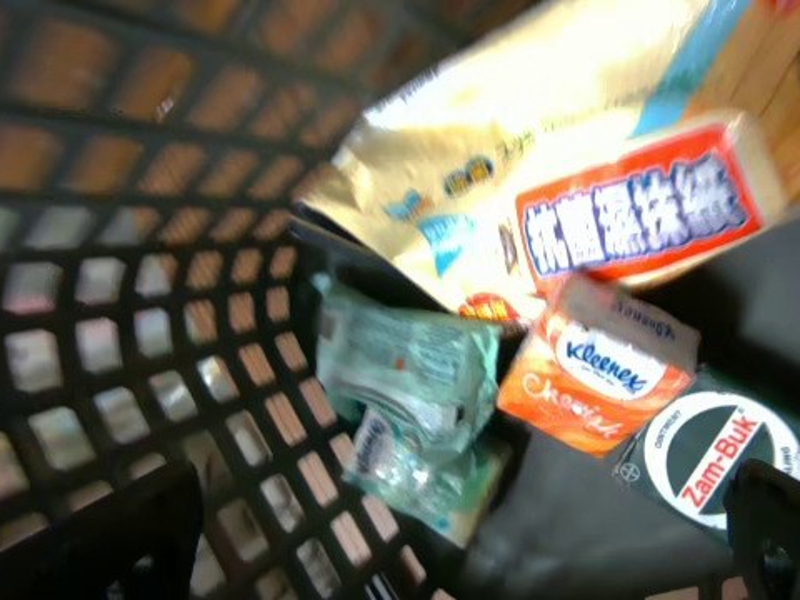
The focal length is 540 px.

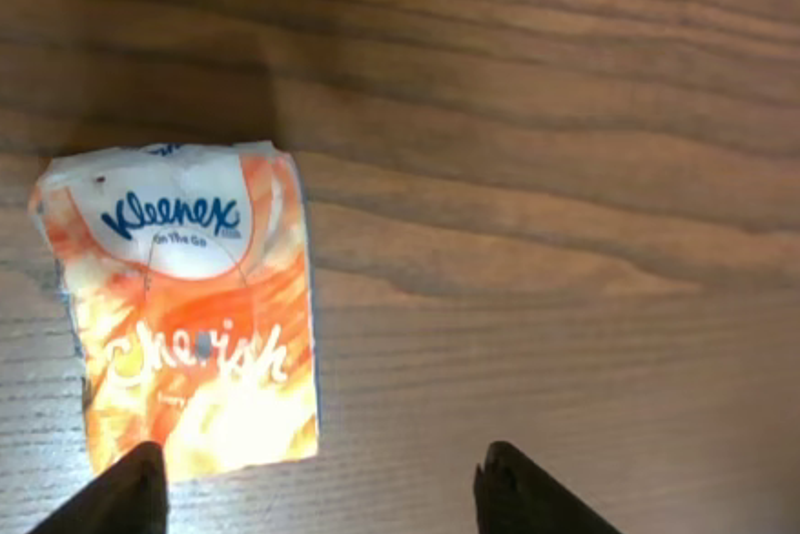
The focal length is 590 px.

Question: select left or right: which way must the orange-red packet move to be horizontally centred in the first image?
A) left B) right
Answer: A

